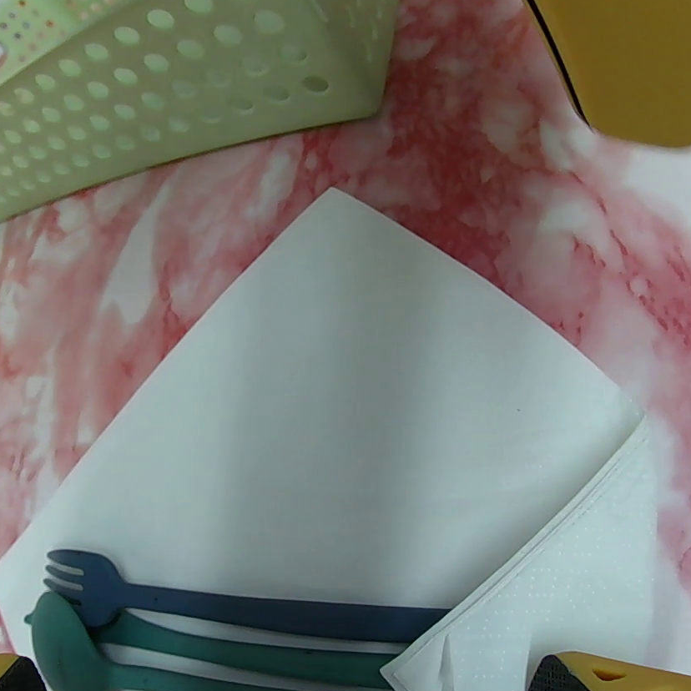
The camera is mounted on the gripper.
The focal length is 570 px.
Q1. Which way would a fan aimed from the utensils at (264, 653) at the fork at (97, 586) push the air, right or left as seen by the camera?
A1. left

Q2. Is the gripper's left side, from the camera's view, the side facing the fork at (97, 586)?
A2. yes

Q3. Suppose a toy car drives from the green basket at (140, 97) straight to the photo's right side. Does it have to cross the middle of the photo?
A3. yes

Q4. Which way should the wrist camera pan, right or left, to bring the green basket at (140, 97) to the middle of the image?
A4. left

